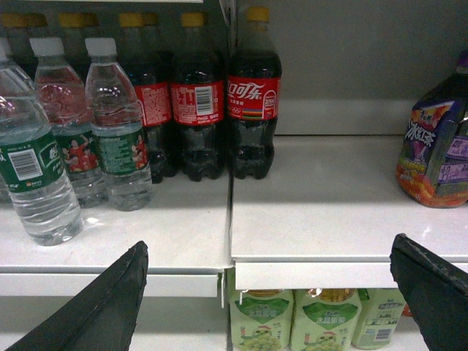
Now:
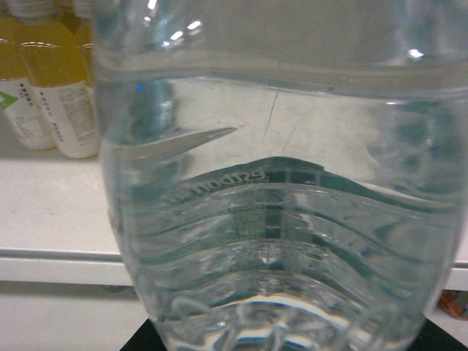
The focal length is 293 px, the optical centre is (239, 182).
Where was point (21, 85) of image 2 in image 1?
out of view
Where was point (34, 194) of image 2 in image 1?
out of view
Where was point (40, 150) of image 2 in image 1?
out of view
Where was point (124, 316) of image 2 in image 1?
[7, 221]
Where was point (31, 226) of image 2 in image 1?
out of view
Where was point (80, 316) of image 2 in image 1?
out of view
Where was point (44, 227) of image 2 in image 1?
out of view
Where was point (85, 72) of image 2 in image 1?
out of view
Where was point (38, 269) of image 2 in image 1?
out of view
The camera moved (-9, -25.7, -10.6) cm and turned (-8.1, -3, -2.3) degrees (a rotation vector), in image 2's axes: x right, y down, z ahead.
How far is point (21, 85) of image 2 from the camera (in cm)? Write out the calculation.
Match in image 1: out of view, so can't triangulate
Depth ≈ 34.0 cm
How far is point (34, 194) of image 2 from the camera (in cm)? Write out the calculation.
Match in image 1: out of view, so can't triangulate
Depth ≈ 33.5 cm
